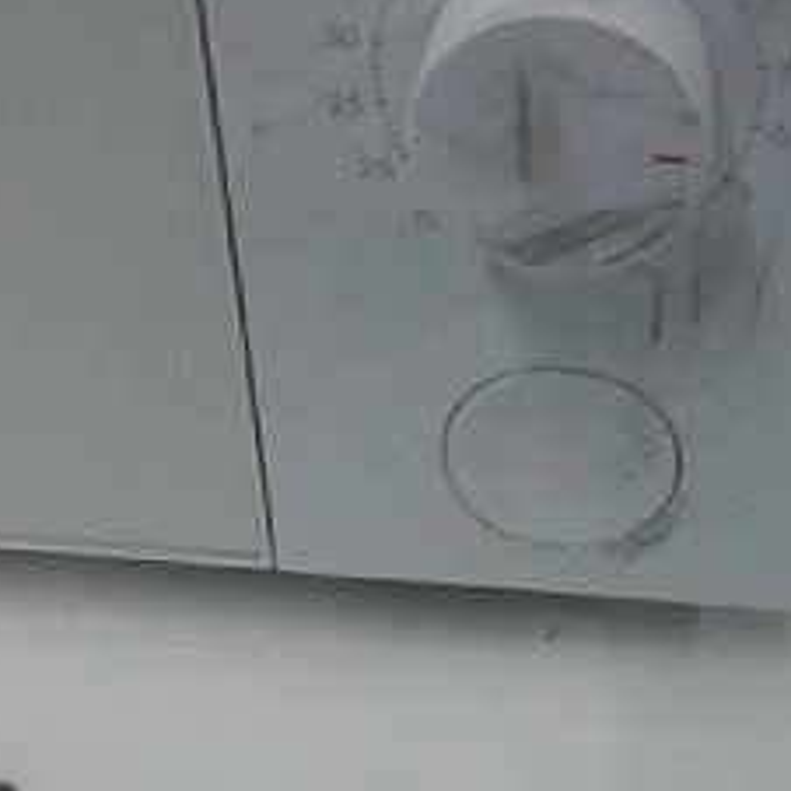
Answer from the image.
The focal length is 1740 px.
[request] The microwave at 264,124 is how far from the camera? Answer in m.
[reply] 0.229 metres, roughly.
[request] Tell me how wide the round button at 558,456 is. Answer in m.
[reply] About 0.035 metres across.
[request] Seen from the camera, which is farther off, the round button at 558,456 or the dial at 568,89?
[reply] The round button is the more distant one.
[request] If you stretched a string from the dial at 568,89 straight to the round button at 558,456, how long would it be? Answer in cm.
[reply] It's about 7.3 centimetres.
